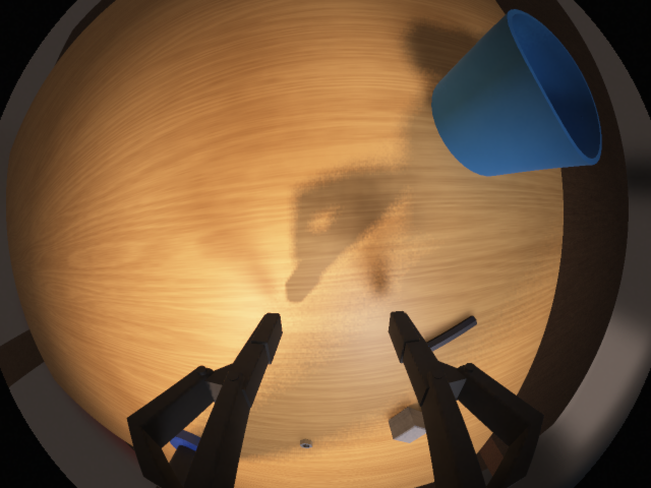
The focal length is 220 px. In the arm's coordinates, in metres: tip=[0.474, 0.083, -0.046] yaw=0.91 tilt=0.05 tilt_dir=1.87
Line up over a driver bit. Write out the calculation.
Driver bit: at (452, 333)
Going straight down, the gripper lands at: (334, 307)
Error right in the picture: about 0.093 m
Error up in the picture: about -0.028 m
Picture right, in the arm's axes = (cos(yaw), sin(yaw)) = (cos(0.91), sin(0.91)) = (0.614, 0.790)
Picture up, in the arm's axes = (-sin(yaw), cos(yaw)) = (-0.790, 0.614)
Move = error right * picture right + error up * picture up = 0.093 * (0.614, 0.790) + (-0.028) * (-0.790, 0.614) = (0.079, 0.056) m
Target = tip + move = (0.474, 0.083) + (0.079, 0.056) = (0.553, 0.139) m
Distance to move = sqrt(0.079^2 + 0.056^2) = 0.097 m
Lined up before the move (within 0.02 m)? 0.097 >= 0.02, so no
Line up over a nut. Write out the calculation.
Nut: at (306, 443)
Going straight down, the gripper lands at: (334, 307)
Error right in the picture: about -0.031 m
Error up in the picture: about -0.177 m
Picture right, in the arm's axes = (cos(yaw), sin(yaw)) = (cos(0.91), sin(0.91)) = (0.614, 0.790)
Picture up, in the arm's axes = (-sin(yaw), cos(yaw)) = (-0.790, 0.614)
Move = error right * picture right + error up * picture up = -0.031 * (0.614, 0.790) + (-0.177) * (-0.790, 0.614) = (0.121, -0.133) m
Target = tip + move = (0.474, 0.083) + (0.121, -0.133) = (0.595, -0.050) m
Distance to move = sqrt(0.121^2 + (-0.133)^2) = 0.180 m
Lined up before the move (within 0.02 m)? 0.180 >= 0.02, so no
